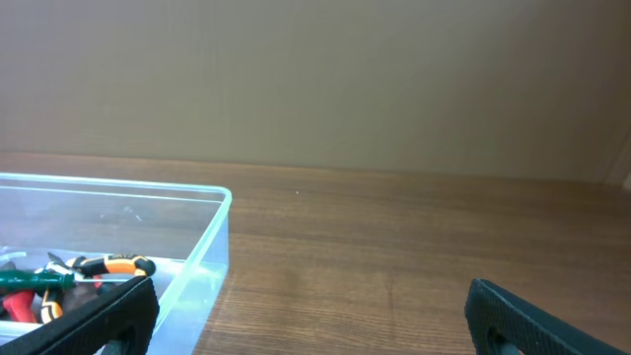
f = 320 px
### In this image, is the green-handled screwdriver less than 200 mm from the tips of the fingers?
no

